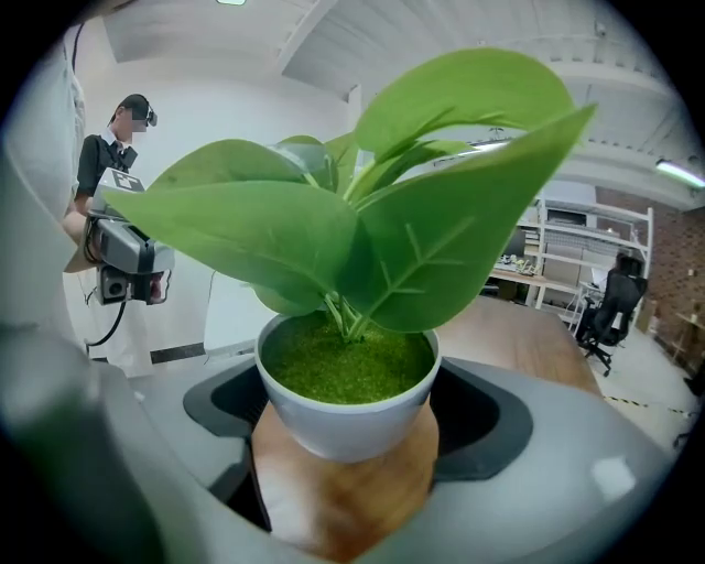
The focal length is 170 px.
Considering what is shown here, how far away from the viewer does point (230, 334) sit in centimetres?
29.9

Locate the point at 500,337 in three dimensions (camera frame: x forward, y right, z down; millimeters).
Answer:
(370, 436, 165)

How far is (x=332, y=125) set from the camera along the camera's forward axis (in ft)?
4.722

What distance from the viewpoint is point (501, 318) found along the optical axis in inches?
18.00

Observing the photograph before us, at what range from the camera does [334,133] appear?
1.485 metres

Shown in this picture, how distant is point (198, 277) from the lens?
3.404 feet

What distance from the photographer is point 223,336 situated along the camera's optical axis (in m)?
0.289

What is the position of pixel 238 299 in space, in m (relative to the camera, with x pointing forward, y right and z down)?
(0.498, -0.373, 0.063)

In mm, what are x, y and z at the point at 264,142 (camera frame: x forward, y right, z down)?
(1139, -753, -1228)

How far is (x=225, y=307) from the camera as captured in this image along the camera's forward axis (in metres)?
0.423

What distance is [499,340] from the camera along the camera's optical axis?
359 mm

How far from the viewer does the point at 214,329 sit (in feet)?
1.009
